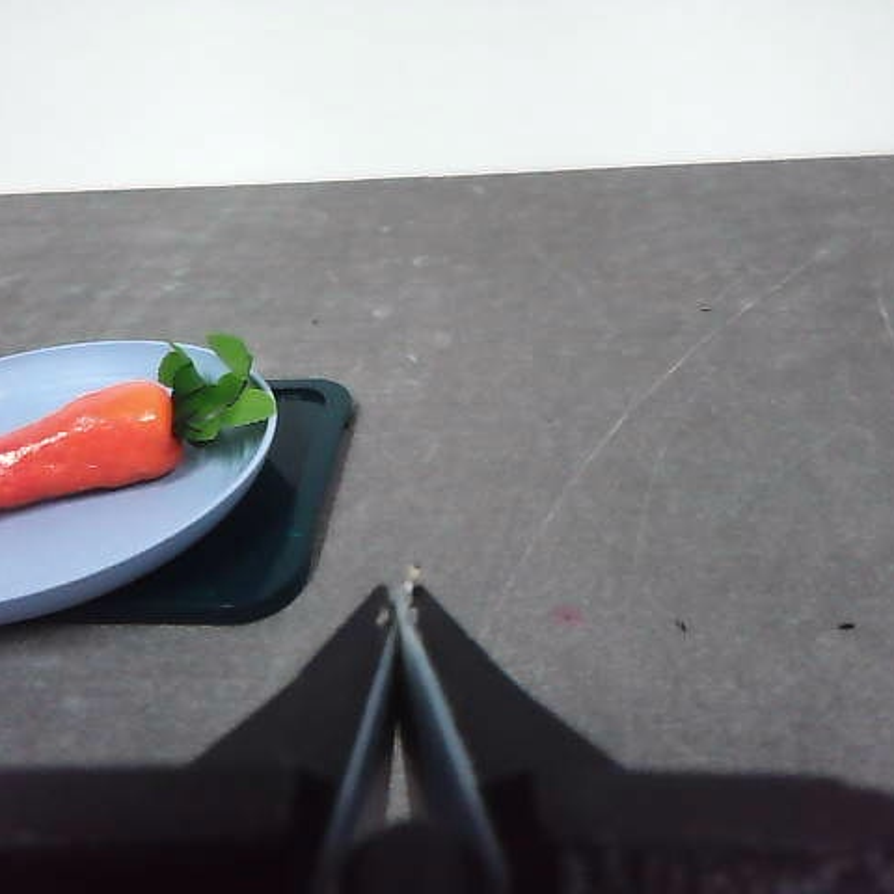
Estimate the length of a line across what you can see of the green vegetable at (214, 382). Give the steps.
Actual span: about 3.6 cm
Edge pixels: (172, 400), (249, 368)
Span in the image = sqrt((249 - 172)^2 + (400 - 368)^2) = 83 px
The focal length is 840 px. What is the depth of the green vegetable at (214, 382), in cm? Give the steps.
Distance = focal length * actual span / span in the image = 840 * 3.6 / 83 = 36.4 cm
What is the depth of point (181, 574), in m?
0.309
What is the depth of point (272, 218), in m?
0.658
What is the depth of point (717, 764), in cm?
23.6
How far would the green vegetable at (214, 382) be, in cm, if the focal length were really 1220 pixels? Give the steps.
Distance = focal length * actual span / span in the image = 1220 * 3.6 / 83 = 52.9 cm
